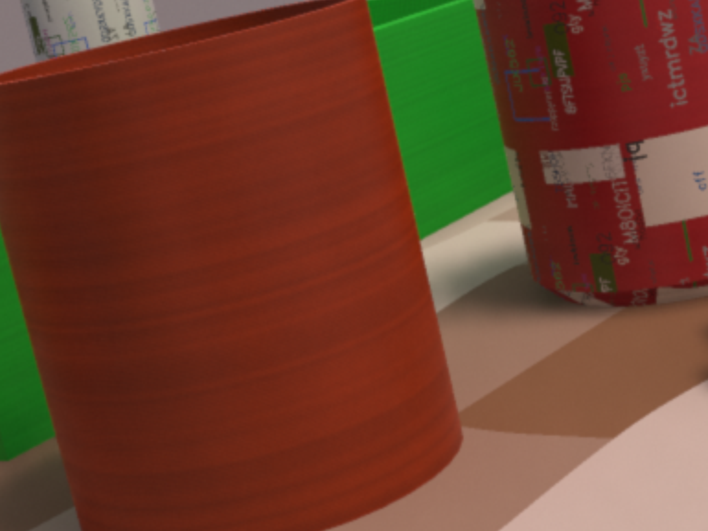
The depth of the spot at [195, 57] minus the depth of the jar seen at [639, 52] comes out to -10.2 cm.
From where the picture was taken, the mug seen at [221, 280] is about 30.4 cm away.
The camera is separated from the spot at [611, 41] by 39.9 cm.
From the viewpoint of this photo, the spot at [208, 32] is 37.6 cm away.
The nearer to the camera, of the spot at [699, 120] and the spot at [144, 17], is the spot at [699, 120].
